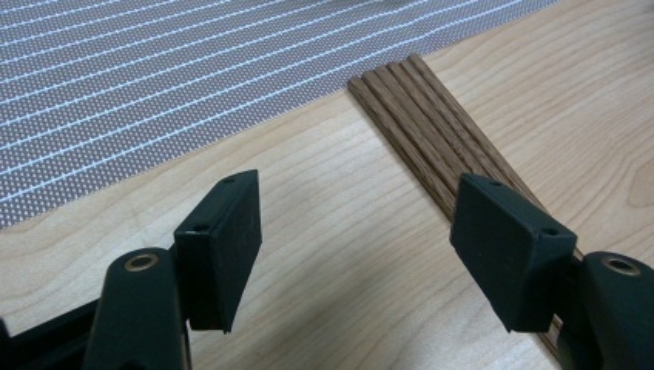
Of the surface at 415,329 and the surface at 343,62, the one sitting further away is the surface at 343,62.
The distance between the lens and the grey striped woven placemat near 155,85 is 6 inches.
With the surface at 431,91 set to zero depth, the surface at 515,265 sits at -4 inches.
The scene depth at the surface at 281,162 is 6 inches.
